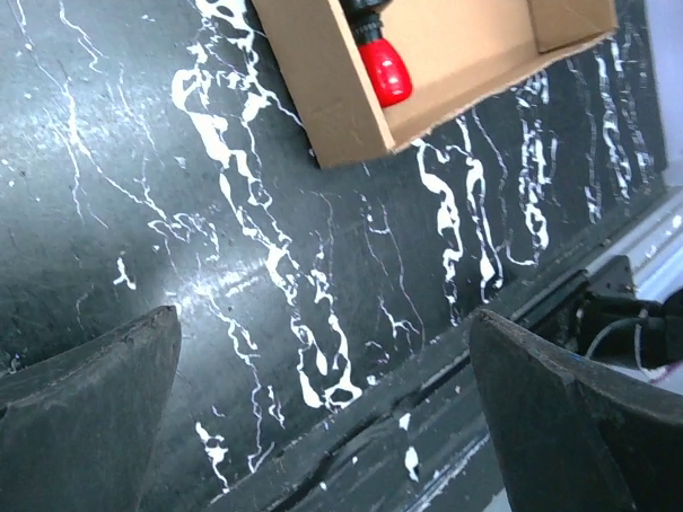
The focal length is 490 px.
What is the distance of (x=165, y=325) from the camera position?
0.446 ft

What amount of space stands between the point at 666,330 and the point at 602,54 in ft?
0.907

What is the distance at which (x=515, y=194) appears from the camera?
0.407 metres

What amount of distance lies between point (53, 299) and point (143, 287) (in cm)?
3.9

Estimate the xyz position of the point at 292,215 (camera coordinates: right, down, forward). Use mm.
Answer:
(-28, -23, 284)

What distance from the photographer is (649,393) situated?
8.5cm

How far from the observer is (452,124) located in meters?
0.360

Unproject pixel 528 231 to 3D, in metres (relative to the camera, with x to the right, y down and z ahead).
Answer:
(0.160, -0.021, 0.420)

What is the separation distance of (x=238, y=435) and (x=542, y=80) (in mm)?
376

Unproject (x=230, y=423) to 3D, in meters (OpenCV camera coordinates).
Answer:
(-0.061, 0.092, 0.265)

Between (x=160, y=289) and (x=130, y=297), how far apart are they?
15 mm

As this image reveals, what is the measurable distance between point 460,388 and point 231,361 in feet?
0.640

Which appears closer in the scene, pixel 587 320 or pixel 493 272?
pixel 493 272

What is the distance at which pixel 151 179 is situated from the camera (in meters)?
0.237

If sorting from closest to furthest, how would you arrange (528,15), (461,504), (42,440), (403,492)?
(42,440)
(403,492)
(461,504)
(528,15)

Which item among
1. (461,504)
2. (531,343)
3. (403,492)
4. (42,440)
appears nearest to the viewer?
(42,440)

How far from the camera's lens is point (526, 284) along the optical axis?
421mm

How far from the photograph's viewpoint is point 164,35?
0.781ft

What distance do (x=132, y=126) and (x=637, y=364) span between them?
41.8cm

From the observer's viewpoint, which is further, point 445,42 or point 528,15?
point 528,15

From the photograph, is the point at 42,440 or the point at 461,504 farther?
the point at 461,504

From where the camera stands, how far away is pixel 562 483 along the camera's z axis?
0.301 ft

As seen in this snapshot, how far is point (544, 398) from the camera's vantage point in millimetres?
99
